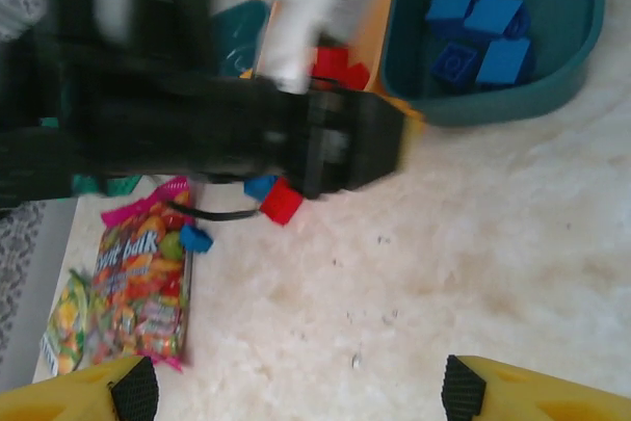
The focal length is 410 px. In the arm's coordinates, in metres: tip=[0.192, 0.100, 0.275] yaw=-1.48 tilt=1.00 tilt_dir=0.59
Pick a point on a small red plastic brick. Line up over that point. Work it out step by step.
Small red plastic brick: at (281, 205)
Where the gripper would land: (519, 382)
Gap right in the picture ≈ -0.200 m
Gap up in the picture ≈ 0.184 m
Picture right, in the arm's axes = (cos(yaw), sin(yaw)) = (cos(-1.48), sin(-1.48)) = (0.091, -0.996)
Picture up, in the arm's axes = (-sin(yaw), cos(yaw)) = (0.996, 0.091)
Move = gap right * picture right + gap up * picture up = -0.200 * (0.091, -0.996) + 0.184 * (0.996, 0.091) = (0.165, 0.216) m
Goal = tip + move = (0.192, 0.100) + (0.165, 0.216) = (0.357, 0.316) m
Length of the move = sqrt(0.165^2 + 0.216^2) = 0.272 m
Lined up already (within 0.02 m)? 0.272 >= 0.02, so no
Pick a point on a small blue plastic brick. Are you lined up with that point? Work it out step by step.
Small blue plastic brick: at (196, 239)
Where the gripper would land: (519, 382)
Gap right in the picture ≈ -0.333 m
Gap up in the picture ≈ 0.171 m
Picture right, in the arm's axes = (cos(yaw), sin(yaw)) = (cos(-1.48), sin(-1.48)) = (0.091, -0.996)
Picture up, in the arm's axes = (-sin(yaw), cos(yaw)) = (0.996, 0.091)
Move = gap right * picture right + gap up * picture up = -0.333 * (0.091, -0.996) + 0.171 * (0.996, 0.091) = (0.140, 0.347) m
Goal = tip + move = (0.192, 0.100) + (0.140, 0.347) = (0.332, 0.447) m
Length of the move = sqrt(0.140^2 + 0.347^2) = 0.374 m
Lined up (within 0.02 m)? 0.374 >= 0.02, so no
